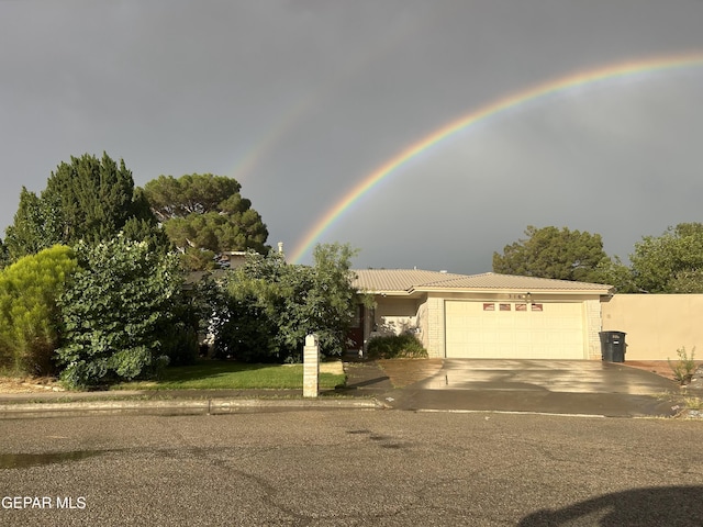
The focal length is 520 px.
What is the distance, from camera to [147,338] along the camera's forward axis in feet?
41.5

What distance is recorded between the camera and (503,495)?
486 cm

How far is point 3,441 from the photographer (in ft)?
24.2

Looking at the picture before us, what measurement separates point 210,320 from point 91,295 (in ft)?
20.6

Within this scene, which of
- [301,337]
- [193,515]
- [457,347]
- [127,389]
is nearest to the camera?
[193,515]

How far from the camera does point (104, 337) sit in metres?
12.1

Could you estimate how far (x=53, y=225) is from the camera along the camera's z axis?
18.9 metres

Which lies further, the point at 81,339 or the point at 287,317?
the point at 287,317

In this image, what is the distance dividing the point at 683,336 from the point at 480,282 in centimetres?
784

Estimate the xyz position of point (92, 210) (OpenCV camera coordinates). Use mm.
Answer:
(-10772, -2218, 21703)

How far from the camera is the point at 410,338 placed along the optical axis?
67.8 feet

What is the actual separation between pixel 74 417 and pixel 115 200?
1487 centimetres

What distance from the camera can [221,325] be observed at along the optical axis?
1792 cm

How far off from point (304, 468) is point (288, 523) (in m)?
1.61

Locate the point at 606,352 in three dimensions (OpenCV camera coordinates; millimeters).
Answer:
(9501, 3331, 19391)

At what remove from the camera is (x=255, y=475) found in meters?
5.50

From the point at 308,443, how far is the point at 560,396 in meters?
6.66

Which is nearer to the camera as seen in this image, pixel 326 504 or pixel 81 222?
pixel 326 504

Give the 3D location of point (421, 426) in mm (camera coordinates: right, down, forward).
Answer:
(1118, 2614, 8352)

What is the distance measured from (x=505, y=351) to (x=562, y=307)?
294cm

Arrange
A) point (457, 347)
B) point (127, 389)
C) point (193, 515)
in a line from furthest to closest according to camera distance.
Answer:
point (457, 347)
point (127, 389)
point (193, 515)

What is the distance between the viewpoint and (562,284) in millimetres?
20516
